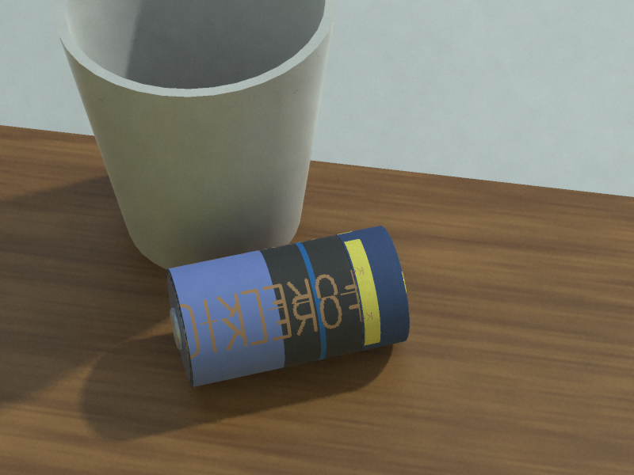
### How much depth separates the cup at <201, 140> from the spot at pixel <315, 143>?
Around 3.6 in

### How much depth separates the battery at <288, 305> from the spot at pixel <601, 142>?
Around 3.3 in

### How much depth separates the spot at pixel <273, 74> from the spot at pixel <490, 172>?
Around 3.6 in

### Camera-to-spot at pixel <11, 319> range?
Around 19.4 in

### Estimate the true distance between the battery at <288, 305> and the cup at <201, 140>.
Around 1.9 in

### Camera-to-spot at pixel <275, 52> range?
Around 19.8 in

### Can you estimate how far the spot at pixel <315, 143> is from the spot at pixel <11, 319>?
Around 4.5 in

